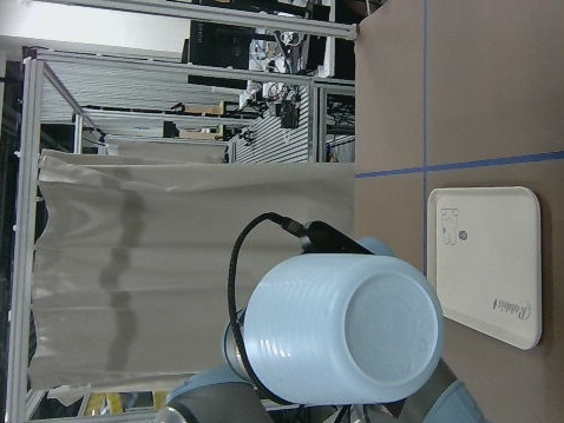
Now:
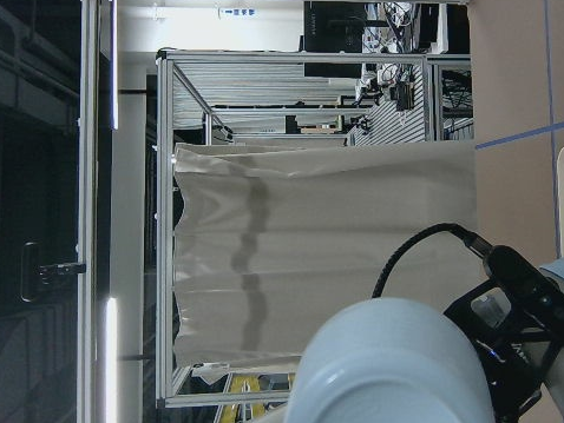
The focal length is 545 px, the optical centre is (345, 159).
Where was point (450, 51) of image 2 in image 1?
[335, 76]
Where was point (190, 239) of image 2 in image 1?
[54, 254]
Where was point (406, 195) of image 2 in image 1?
[287, 213]
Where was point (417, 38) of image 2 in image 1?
[304, 59]
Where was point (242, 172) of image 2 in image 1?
[116, 185]
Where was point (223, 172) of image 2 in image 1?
[95, 184]
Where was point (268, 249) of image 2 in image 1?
[141, 265]
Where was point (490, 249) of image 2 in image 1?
moved
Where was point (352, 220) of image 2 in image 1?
[231, 237]
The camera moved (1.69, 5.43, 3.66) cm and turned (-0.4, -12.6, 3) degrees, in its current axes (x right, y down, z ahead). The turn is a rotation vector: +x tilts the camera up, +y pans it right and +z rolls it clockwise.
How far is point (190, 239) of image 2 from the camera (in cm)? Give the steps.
Same point in image 1: (54, 254)
Lens distortion: small
Without the rotation = (54, 254) rotated by (0.4, 12.6, -3) degrees = (199, 253)
Parallax in y = 253 − 239 = 14 px
Pixels from centre = 253 − 159 = 94 px
Depth = (focal length × move down − pixels from centre × move ahead) / parallax = (545 × 5.43 − 94 × 3.66) / 14 = (2959.35 − 344.04) / 14 = 2615.31 / 14 = 186.8 cm
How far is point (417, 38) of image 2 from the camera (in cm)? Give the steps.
Same point in image 1: (304, 59)
Lens distortion: small
Without the rotation = (304, 59) rotated by (0.4, 12.6, -3) degrees = (419, 54)
Parallax in y = 54 − 38 = 16 px
Pixels from centre = 54 − 159 = -105 px
Depth = (focal length × move down − pixels from centre × move ahead) / parallax = (545 × 5.43 − (-105) × 3.66) / 16 = (2959.35 − (-384.3)) / 16 = 3343.65 / 16 = 209.0 cm
